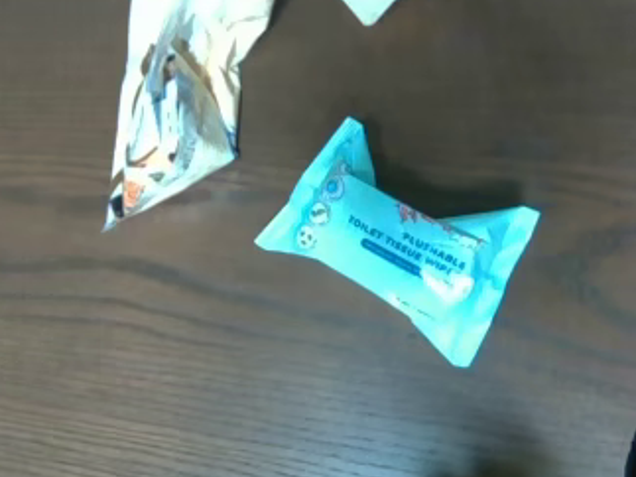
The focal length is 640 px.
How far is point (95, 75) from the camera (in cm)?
44.0
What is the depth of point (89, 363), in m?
0.40
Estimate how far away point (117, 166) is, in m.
0.42
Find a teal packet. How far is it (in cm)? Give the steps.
Location: (432, 263)
Endpoints: (305, 173), (503, 292)
Span in pixels = sqrt((503 - 305)^2 + (292 - 173)^2) = 231 px
Real span ≈ 11.6 cm
Distance from the camera = focal length * real span / span in pixels = 640 * 11.6 / 231 = 32.1 cm
